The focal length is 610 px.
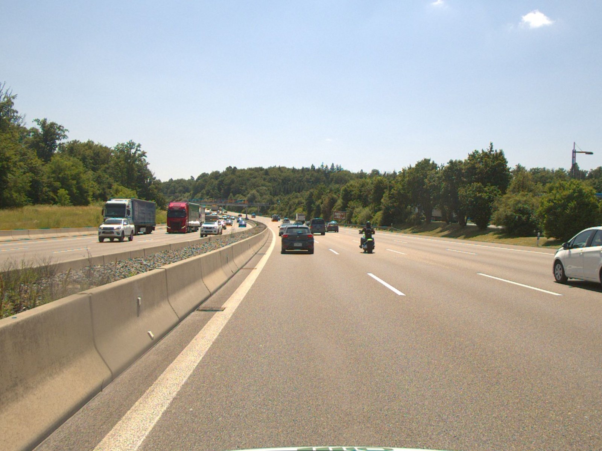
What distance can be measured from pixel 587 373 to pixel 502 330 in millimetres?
2583

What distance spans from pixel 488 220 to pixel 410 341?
233 ft

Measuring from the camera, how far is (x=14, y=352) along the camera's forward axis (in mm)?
4345

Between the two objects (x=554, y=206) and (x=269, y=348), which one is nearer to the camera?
(x=269, y=348)

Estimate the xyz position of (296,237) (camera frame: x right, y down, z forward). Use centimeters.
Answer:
(-21, 58, 2986)

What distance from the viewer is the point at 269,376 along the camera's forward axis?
6.21m

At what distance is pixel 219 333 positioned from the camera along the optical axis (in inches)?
340

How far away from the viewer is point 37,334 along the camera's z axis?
462 centimetres

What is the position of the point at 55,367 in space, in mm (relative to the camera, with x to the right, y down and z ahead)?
(-1957, 1078, 4880)

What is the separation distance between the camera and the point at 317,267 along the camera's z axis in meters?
22.0

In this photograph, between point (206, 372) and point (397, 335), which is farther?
point (397, 335)

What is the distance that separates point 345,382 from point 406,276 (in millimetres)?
12532

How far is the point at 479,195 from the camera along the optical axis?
74.1m

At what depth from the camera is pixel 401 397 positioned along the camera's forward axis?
5374 mm

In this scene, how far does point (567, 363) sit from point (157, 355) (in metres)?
4.69

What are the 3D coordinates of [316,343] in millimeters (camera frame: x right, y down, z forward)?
(201, 1476, 7973)

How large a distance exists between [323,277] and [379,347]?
1036 cm

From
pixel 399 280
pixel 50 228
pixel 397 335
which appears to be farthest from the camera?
pixel 50 228

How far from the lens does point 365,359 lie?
6.97m

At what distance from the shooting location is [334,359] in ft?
22.7

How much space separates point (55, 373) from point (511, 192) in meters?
70.4

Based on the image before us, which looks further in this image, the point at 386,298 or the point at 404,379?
the point at 386,298

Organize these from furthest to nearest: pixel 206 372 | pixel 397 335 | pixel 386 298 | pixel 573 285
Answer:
pixel 573 285
pixel 386 298
pixel 397 335
pixel 206 372
